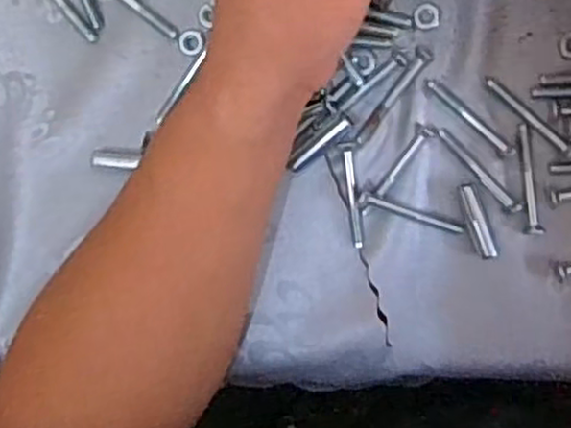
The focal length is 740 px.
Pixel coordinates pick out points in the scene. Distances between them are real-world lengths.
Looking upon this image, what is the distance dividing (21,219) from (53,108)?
0.208 feet

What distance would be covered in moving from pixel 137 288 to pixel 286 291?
9.4cm

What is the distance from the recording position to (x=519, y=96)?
36.6 cm

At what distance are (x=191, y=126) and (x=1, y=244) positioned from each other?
16.5cm

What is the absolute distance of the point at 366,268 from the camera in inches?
15.25

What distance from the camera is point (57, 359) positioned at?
0.342 metres

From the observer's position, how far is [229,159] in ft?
1.022

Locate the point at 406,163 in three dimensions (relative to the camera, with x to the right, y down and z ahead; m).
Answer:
(0.062, -0.026, 0.377)

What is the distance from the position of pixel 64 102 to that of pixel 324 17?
0.182 metres

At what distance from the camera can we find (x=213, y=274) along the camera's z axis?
338mm

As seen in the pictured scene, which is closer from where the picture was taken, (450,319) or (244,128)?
(244,128)

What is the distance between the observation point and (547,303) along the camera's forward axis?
0.379 meters

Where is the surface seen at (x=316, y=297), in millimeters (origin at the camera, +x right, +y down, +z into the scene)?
(17, 45, 396)

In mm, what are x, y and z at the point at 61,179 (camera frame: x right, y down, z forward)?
(-123, -19, 411)

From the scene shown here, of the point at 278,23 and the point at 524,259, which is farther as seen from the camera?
the point at 524,259

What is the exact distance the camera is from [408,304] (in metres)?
0.387

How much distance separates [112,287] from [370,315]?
0.135m

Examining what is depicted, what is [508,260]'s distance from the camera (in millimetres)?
379

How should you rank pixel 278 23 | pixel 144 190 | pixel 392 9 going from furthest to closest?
1. pixel 392 9
2. pixel 144 190
3. pixel 278 23

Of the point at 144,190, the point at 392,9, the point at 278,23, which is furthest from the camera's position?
the point at 392,9

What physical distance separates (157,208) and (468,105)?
165 millimetres

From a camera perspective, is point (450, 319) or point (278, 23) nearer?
point (278, 23)

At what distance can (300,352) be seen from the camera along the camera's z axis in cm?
40.3
